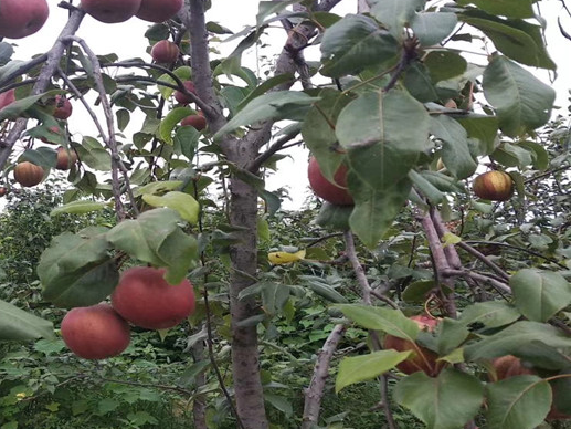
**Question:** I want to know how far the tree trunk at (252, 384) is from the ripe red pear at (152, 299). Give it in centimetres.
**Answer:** 44.6 centimetres

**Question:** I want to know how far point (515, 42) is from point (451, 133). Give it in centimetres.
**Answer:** 9.8 centimetres

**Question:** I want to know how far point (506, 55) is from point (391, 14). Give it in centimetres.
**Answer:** 16.8 centimetres

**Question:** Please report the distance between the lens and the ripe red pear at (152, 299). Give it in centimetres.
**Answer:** 104.5 centimetres

